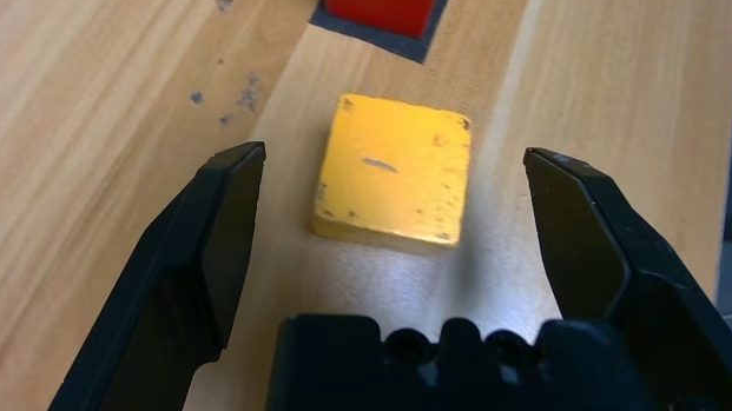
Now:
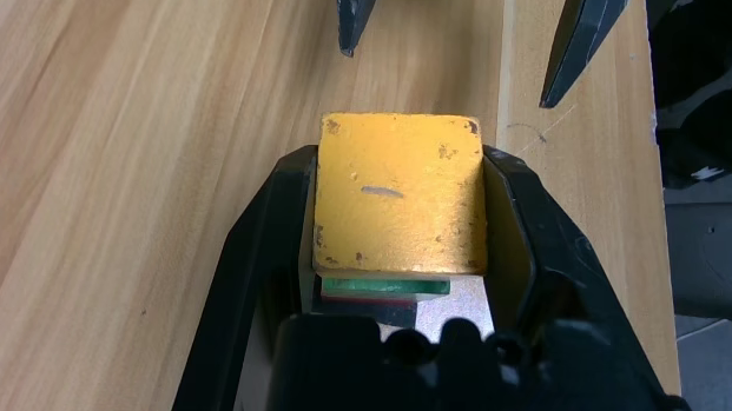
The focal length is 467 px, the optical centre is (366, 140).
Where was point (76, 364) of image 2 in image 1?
[49, 18]
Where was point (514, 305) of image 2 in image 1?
on the gripper
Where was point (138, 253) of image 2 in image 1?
out of view
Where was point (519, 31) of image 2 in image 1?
out of view
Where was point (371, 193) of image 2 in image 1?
moved
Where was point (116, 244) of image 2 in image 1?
out of view
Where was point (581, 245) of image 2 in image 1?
on the gripper
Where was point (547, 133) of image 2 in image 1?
out of view
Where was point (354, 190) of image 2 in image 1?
moved
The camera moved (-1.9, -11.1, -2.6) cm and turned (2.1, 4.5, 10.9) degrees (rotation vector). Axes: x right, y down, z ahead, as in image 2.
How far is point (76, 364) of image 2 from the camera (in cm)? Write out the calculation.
In image 1: (49, 18)
Lens distortion: small
With the camera's turn undone = (49, 18) rotated by (-2.1, -4.5, -10.9) degrees = (-22, 98)
Shift in y = 98 − 364 = -266 px
Pixels from centre = 98 − 140 = -42 px
Depth = (focal length × move down − pixels from centre × move ahead) / shift = (467 × (-11.1) − (-42) × (-2.6)) / (-266) = (-5183.7 − 109.2) / (-266) = -5292.9 / (-266) = 19.9 cm
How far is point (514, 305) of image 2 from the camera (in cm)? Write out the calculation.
In image 1: it moves with the camera, so can't triangulate
Estimated depth ≈ 8.4 cm
